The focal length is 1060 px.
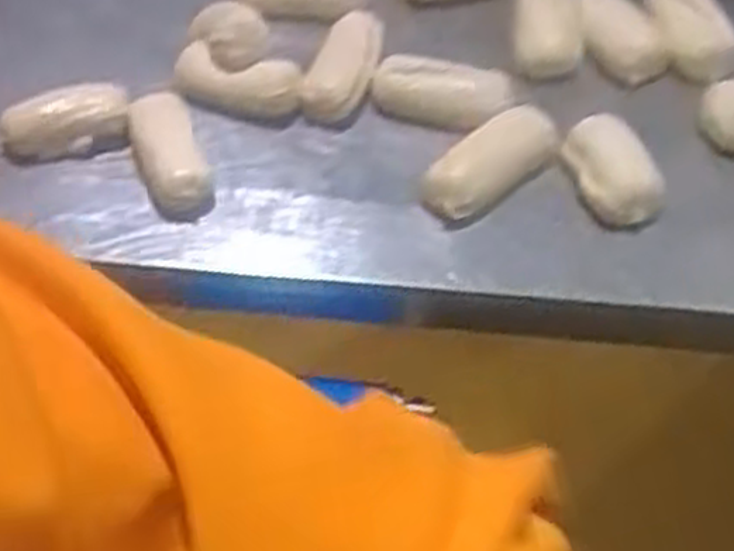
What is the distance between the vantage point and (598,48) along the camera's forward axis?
30.22 inches

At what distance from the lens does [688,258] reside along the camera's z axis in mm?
704

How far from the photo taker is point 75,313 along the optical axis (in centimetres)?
24.9

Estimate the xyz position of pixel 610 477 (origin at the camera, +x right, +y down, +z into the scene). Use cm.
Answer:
(16.4, 13.9, 75.7)

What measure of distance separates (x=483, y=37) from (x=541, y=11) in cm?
9.0

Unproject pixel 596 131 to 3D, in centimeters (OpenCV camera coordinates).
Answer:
(13.9, -8.8, 71.1)

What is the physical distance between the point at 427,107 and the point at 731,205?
204 millimetres

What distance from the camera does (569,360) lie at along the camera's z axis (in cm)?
70.0

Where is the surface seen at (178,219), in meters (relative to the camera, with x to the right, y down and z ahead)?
(-0.127, -0.038, 0.709)

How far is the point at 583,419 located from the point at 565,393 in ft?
0.089

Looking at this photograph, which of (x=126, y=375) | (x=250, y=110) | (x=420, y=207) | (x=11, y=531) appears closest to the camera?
(x=11, y=531)

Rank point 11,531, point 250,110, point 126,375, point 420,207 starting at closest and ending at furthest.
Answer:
point 11,531 < point 126,375 < point 420,207 < point 250,110

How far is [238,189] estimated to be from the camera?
0.696 metres

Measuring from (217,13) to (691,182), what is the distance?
1.106ft

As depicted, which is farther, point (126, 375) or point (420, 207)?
point (420, 207)

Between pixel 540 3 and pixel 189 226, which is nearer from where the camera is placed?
pixel 189 226

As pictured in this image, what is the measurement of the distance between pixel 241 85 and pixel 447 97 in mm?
142

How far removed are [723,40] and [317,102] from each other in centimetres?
26.7

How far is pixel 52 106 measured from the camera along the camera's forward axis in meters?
0.714

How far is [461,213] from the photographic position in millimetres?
692

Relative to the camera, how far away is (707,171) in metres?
0.747

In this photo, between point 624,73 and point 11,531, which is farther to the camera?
point 624,73

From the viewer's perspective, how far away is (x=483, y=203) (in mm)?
697
